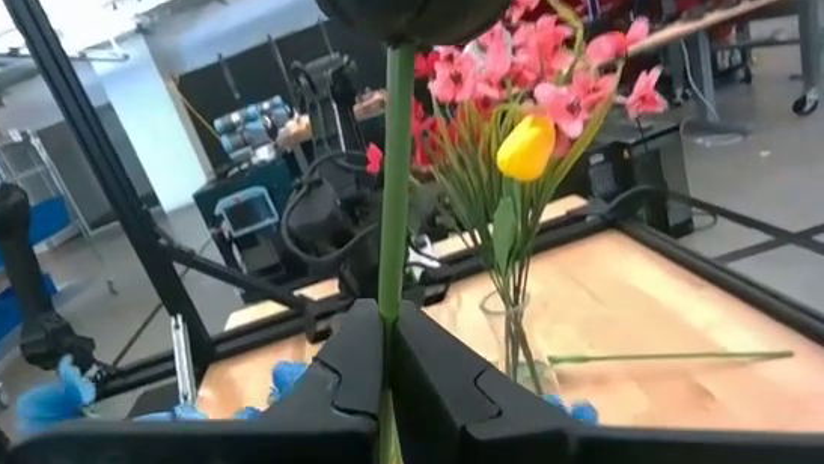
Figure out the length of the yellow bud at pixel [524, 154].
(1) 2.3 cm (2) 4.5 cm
2
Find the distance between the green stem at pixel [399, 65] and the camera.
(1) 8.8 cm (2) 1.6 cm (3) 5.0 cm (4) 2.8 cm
1
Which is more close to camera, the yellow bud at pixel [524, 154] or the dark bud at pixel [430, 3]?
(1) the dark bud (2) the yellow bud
1
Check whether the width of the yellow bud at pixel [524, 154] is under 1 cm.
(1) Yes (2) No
2
